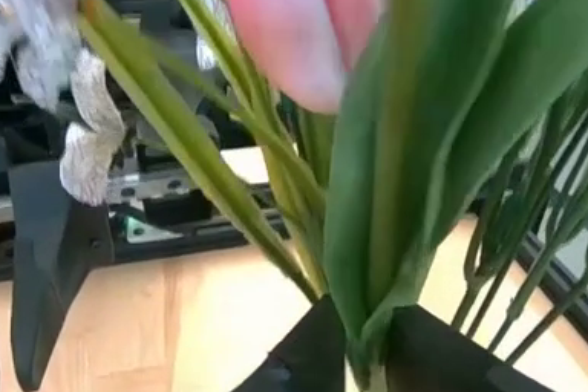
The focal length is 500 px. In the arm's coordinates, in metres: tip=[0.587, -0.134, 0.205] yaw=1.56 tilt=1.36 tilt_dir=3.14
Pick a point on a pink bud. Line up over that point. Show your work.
Pink bud: pixel (303, 19)
Going straight down, the gripper lands at: (367, 312)
Offset right in the picture ≈ -0.014 m
Offset up in the picture ≈ 0.020 m
Picture right, in the arm's axes = (cos(yaw), sin(yaw)) = (cos(1.56), sin(1.56)) = (0.011, 1.000)
Picture up, in the arm's axes = (-sin(yaw), cos(yaw)) = (-1.000, 0.011)
Move = offset right × picture right + offset up × picture up = -0.014 × (0.011, 1.000) + 0.020 × (-1.000, 0.011) = (-0.020, -0.014) m
Target = tip + move = (0.587, -0.134) + (-0.020, -0.014) = (0.567, -0.148) m
Distance to move = √((-0.020)² + (-0.014)²) = 0.024 m
Already lined up (within 0.02 m)? 0.024 ≥ 0.02, so no
